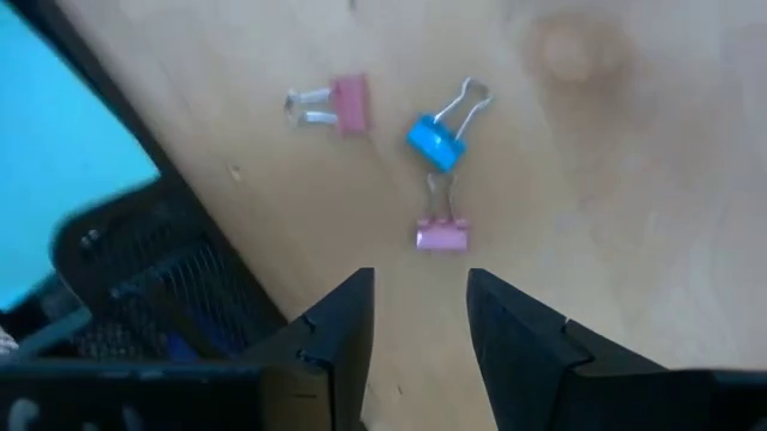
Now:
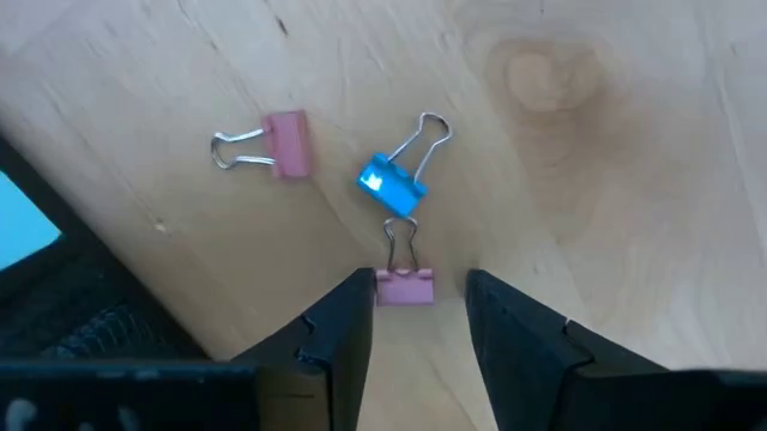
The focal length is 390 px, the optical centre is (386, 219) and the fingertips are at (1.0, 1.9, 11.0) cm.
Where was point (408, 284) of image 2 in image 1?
[445, 233]
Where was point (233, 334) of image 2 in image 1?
[290, 279]
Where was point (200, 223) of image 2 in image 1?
[270, 171]
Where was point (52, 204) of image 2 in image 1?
[151, 147]
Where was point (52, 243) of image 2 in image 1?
[148, 179]
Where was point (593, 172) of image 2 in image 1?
[615, 138]
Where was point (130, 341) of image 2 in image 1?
[204, 273]
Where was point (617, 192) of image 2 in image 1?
[636, 158]
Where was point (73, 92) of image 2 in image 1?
[178, 58]
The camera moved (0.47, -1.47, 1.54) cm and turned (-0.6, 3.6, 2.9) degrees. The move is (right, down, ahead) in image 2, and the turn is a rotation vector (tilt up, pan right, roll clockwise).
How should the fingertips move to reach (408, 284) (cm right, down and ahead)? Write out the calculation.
Same point in image 1: (445, 233)
Lens distortion: small
With the camera's turn undone = (445, 233) rotated by (0.6, -3.6, -2.9) degrees = (421, 226)
Parallax in y = 226 − 284 = -58 px
Pixels from centre = 226 − 219 = 7 px
Depth = (focal length × move down − pixels from centre × move ahead) ÷ parallax = (390 × (-1.47) − 7 × 1.54) ÷ (-58) = (-573.3 − 10.78) ÷ (-58) = -584.08 ÷ (-58) = 10.1 cm
Right of the camera = (x − centre x) × depth ÷ focal length = (408 − 386) × 10.1 ÷ 390 = 0.6 cm
Down from the camera = (y − centre y) × depth ÷ focal length = (284 − 219) × 10.1 ÷ 390 = 1.7 cm
From the fingertips = (right, down, depth) − fingertips = (0.6, 1.7, 10.1) − (1.0, 1.9, 11.0) = (-0.4, -0.2, -0.9) cm
Between the fingers? yes
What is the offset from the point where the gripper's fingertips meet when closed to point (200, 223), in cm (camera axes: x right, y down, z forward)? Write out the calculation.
Same point in image 1: (270, 171)
Lens distortion: small
With the camera's turn undone = (270, 171) rotated by (0.6, -3.6, -2.9) degrees = (240, 172)
Parallax in y = 172 − 223 = -51 px
Pixels from centre = 172 − 219 = -47 px
Depth = (focal length × move down − pixels from centre × move ahead) ÷ parallax = (390 × (-1.47) − (-47) × 1.54) ÷ (-51) = (-573.3 − (-72.38)) ÷ (-51) = -500.92 ÷ (-51) = 9.8 cm
Right of the camera = (x − centre x) × depth ÷ focal length = (200 − 386) × 9.8 ÷ 390 = -4.7 cm
Down from the camera = (y − centre y) × depth ÷ focal length = (223 − 219) × 9.8 ÷ 390 = 0.1 cm
From the fingertips = (right, down, depth) − fingertips = (-4.7, 0.1, 9.8) − (1.0, 1.9, 11.0) = (-5.7, -1.8, -1.2) cm
Between the fingers? no
